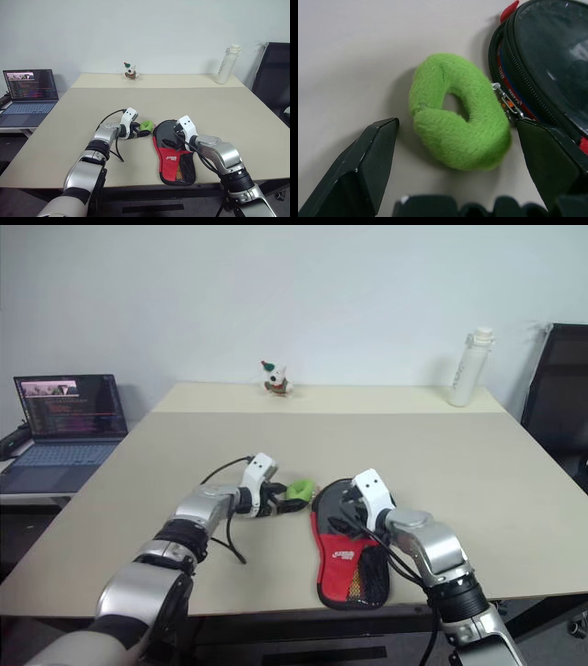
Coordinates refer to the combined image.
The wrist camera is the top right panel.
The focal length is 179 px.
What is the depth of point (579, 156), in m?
0.06
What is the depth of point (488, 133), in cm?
9.2
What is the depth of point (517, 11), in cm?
14.4
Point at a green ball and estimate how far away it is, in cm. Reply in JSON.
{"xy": [458, 117], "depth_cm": 9.3}
